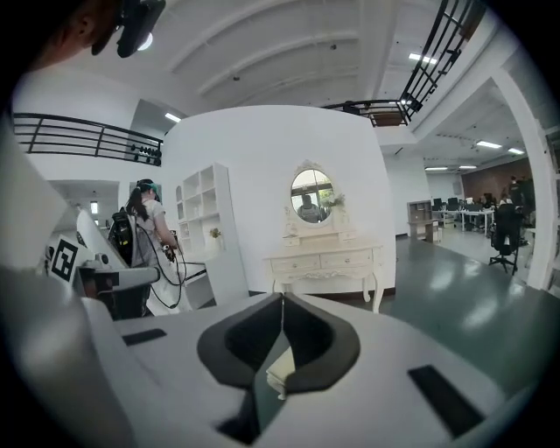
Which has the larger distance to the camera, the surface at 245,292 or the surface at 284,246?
the surface at 245,292
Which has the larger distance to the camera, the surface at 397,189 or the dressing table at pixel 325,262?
the surface at 397,189
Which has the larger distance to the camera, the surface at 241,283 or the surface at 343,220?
the surface at 241,283
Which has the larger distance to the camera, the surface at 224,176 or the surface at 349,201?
the surface at 224,176
